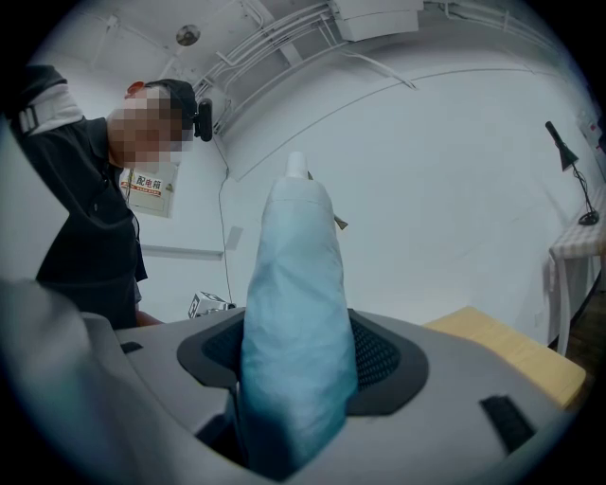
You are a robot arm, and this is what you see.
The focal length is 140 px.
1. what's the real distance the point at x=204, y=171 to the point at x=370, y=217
about 132.4 cm
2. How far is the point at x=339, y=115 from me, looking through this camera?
about 79.8 cm
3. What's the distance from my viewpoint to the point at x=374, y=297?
about 61.6 cm
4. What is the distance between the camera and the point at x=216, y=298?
about 28.3 cm
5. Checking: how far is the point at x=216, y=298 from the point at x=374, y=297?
about 64.5 cm
